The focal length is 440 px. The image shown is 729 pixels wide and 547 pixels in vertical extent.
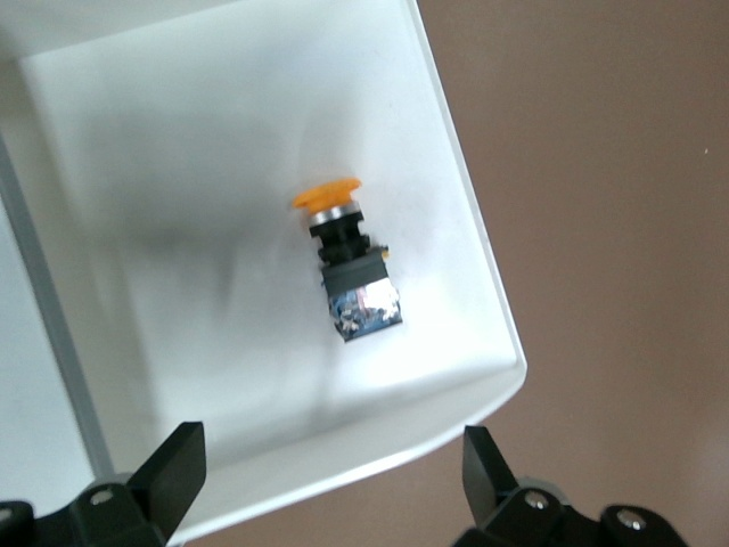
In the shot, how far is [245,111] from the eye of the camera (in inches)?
9.88

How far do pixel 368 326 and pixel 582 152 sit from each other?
353 millimetres

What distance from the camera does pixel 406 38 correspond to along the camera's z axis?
0.838ft

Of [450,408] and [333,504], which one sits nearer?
[450,408]

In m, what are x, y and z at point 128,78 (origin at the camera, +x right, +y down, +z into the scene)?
(-0.135, -0.111, 0.246)

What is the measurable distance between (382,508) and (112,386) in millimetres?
326

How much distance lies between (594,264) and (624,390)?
141 mm

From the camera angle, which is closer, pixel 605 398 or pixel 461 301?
pixel 461 301

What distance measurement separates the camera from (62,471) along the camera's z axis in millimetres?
238

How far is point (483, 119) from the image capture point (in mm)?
452

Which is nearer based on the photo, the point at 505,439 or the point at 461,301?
the point at 461,301

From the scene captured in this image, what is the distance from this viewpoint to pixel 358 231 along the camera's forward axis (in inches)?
9.53

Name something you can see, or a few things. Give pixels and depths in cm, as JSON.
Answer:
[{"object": "button", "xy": [347, 264], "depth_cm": 23.5}]

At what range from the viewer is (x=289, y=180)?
0.832ft

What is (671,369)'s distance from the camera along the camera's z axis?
475mm

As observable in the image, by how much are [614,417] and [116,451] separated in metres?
0.47

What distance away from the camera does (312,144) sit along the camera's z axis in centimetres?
25.4

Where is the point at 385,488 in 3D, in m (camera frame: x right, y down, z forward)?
(0.019, 0.225, 0.464)
